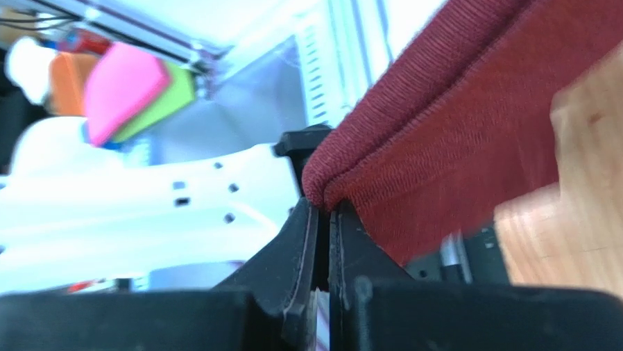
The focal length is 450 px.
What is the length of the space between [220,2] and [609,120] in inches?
17.29

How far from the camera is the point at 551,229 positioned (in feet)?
1.035

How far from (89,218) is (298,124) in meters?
0.302

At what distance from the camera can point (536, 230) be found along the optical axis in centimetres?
32.2

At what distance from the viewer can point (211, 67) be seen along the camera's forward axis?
0.635m

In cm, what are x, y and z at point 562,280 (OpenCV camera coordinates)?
(17.4, 7.2, 30.6)

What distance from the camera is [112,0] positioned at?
521 mm

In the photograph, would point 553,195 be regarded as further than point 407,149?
Yes

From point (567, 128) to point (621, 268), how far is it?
10.1 centimetres

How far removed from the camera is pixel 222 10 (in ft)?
1.832

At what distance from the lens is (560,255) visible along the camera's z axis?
309mm

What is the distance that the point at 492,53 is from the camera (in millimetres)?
129

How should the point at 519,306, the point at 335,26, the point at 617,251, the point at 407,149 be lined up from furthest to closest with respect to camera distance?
the point at 335,26 > the point at 617,251 > the point at 407,149 > the point at 519,306

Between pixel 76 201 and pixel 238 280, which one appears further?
pixel 76 201

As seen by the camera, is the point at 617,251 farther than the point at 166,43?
No

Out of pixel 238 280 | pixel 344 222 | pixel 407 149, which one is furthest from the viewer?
pixel 407 149

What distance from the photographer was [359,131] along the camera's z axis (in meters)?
0.134

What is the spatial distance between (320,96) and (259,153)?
22.7 cm

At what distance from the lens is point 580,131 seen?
0.312 meters

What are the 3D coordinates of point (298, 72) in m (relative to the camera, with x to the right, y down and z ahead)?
(-0.015, -0.120, 0.516)

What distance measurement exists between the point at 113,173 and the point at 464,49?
0.199 m

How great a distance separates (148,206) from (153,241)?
0.019 metres

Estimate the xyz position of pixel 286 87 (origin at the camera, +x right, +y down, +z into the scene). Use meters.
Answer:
(-0.030, -0.105, 0.528)
